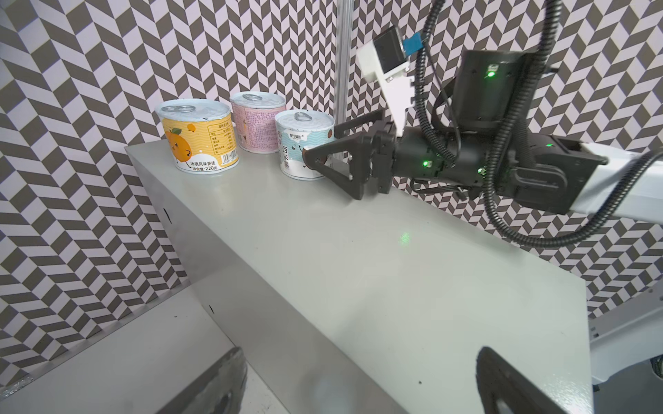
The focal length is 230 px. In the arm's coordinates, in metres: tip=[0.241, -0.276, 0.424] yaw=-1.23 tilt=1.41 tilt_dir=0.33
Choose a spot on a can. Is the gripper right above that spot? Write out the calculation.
Can: pixel (197, 121)
Going straight down, the gripper lands: below the picture
Gap right in the picture ≈ -0.176 m
Gap up in the picture ≈ 0.227 m
Picture right, in the arm's axes = (cos(yaw), sin(yaw)) = (cos(-1.23), sin(-1.23)) = (0.334, -0.942)
Picture up, in the arm's axes = (-sin(yaw), cos(yaw)) = (0.942, 0.334)
Move = gap right × picture right + gap up × picture up = -0.176 × (0.334, -0.942) + 0.227 × (0.942, 0.334) = (0.155, 0.242) m
Goal = tip + move = (0.241, -0.276) + (0.155, 0.242) = (0.396, -0.034) m
Distance to move = √(0.155² + 0.242²) = 0.287 m
Lined up (within 0.02 m)? 0.287 ≥ 0.02, so no
